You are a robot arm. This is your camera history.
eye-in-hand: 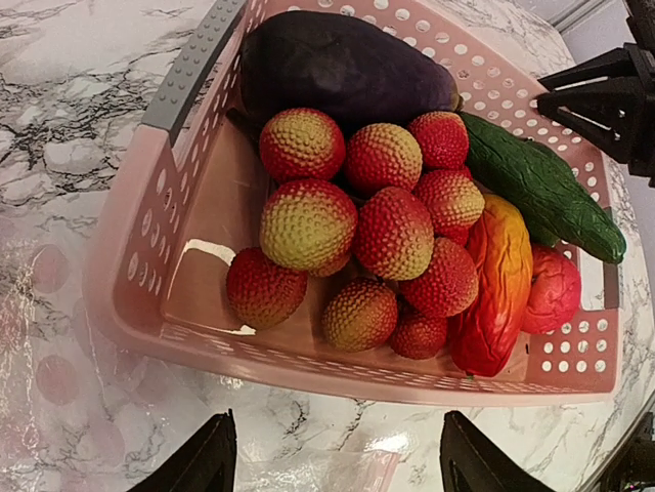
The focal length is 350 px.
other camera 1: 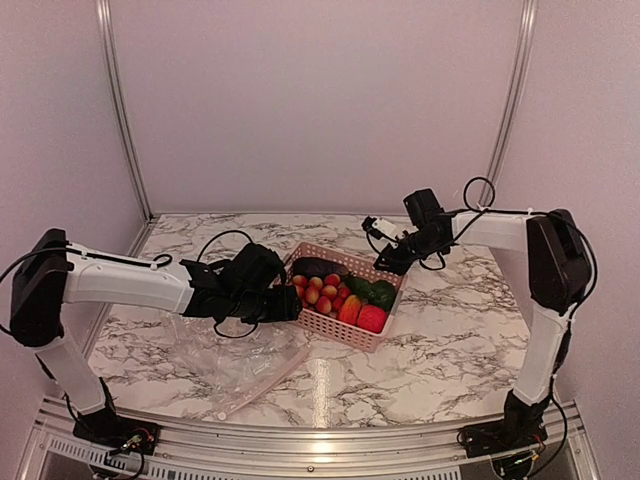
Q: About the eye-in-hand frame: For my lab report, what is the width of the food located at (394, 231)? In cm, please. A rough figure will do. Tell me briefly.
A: The physical width of the food located at (394, 231) comes out to 3cm.
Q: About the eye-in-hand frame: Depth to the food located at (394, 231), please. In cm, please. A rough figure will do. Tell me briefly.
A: Relative to the camera, the food located at (394, 231) sits at a depth of 13cm.
